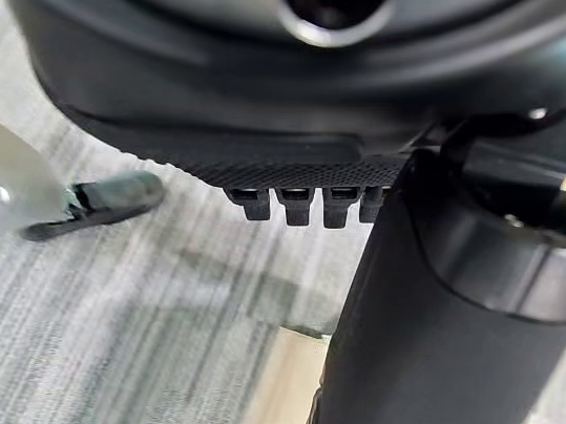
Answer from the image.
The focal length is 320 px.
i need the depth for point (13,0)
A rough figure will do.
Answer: 49mm
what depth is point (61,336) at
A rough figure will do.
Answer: 445mm
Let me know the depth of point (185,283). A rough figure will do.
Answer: 480mm
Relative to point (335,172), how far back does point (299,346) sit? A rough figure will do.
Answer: 349mm
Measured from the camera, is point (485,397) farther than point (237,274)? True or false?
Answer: false
